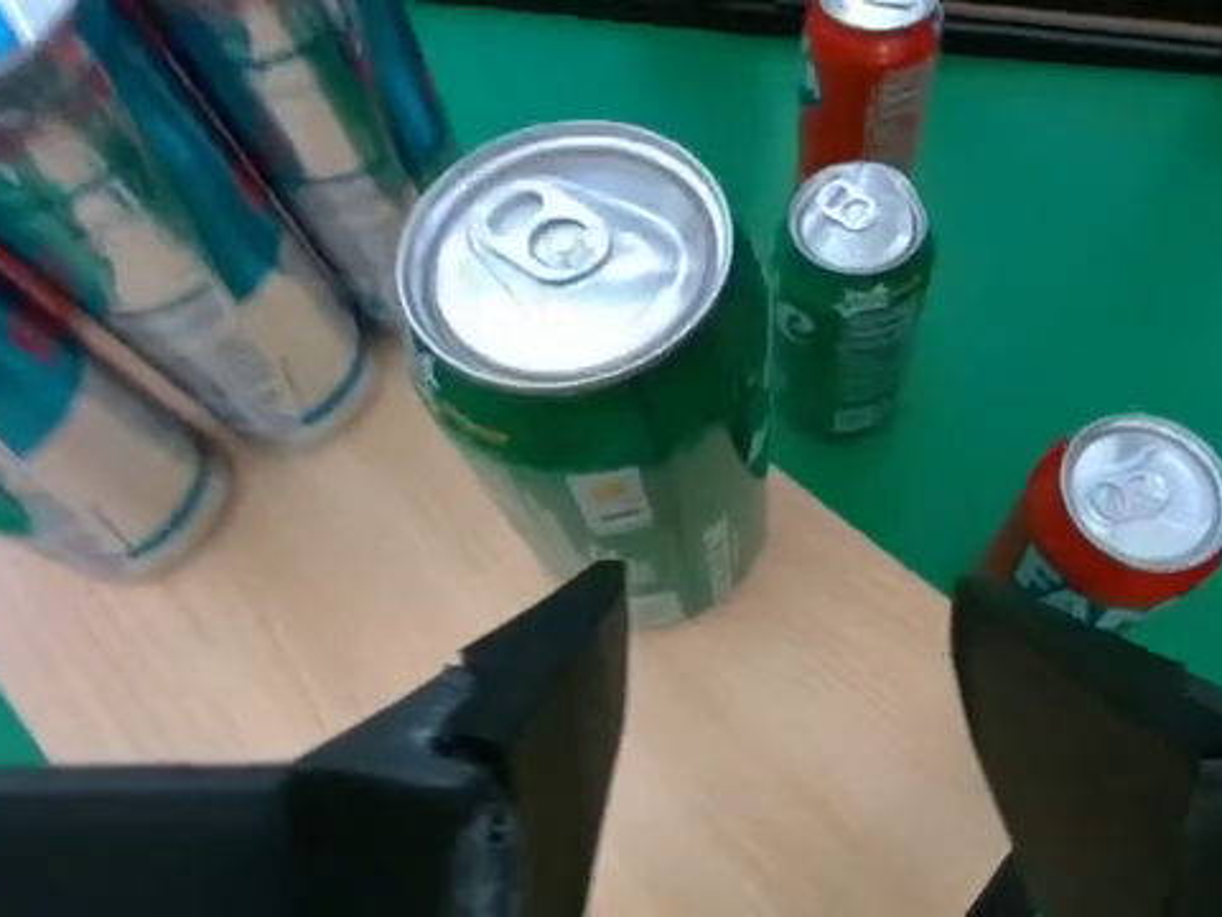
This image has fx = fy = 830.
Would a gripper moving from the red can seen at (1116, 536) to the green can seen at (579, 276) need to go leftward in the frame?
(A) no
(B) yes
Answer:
B
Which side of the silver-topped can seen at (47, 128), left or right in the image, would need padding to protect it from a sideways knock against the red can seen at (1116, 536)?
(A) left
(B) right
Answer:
B
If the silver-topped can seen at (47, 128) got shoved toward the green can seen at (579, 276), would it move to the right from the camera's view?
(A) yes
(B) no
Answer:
A
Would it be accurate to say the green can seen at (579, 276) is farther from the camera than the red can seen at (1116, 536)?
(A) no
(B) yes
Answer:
A
